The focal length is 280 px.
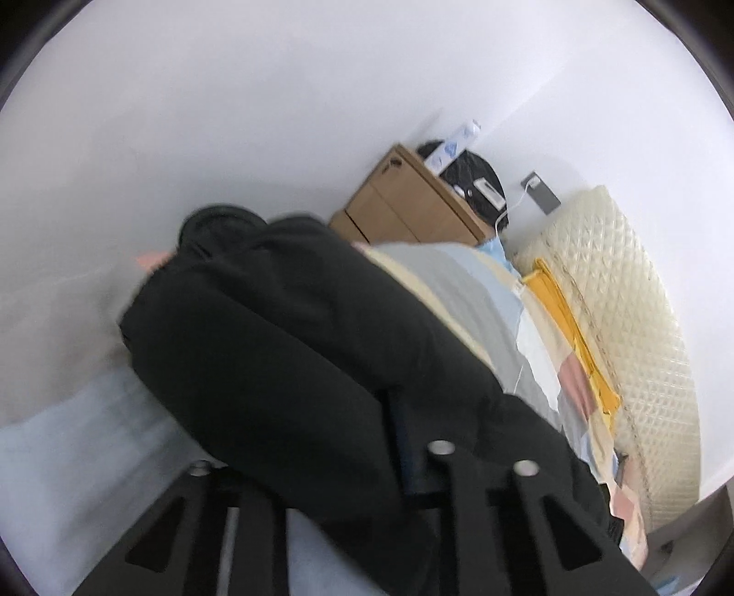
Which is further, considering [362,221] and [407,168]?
[362,221]

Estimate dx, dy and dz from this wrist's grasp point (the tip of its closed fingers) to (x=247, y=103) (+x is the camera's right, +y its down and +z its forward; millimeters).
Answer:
(-231, -465, 274)

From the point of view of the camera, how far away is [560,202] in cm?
84.2

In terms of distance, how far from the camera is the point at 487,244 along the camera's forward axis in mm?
731

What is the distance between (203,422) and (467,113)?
1103mm

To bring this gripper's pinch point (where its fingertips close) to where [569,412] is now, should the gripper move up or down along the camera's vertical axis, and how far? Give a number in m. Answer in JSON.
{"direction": "down", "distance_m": 0.164}

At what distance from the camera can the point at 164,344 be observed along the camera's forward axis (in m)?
0.081

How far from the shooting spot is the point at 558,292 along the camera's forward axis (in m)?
0.717

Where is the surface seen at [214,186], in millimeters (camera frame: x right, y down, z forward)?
(-355, -315, 550)

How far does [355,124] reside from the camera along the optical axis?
0.615 m

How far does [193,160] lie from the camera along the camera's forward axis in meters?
0.450

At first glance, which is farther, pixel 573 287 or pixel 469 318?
pixel 573 287

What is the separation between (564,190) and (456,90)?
22.82 inches

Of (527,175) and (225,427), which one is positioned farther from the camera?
(527,175)

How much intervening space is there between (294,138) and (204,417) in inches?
26.74

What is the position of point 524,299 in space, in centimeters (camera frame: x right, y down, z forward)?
(37.5, -4.6, 57.8)

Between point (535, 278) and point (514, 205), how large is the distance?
50.5 centimetres

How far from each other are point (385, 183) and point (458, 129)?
0.969 ft

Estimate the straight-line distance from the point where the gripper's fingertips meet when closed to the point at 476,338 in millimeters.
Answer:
225

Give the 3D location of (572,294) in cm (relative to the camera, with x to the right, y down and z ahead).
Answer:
(74.0, -8.8, 79.3)

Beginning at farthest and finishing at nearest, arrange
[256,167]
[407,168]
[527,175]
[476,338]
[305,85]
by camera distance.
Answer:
[527,175], [407,168], [256,167], [305,85], [476,338]

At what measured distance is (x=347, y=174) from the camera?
79.2 cm

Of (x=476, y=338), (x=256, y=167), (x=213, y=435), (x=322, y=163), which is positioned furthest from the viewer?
(x=322, y=163)

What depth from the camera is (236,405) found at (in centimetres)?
7.8

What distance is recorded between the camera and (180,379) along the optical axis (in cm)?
7.8

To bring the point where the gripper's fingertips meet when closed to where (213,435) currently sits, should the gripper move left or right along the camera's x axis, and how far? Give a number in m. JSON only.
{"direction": "left", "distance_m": 0.048}

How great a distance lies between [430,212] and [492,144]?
599 millimetres
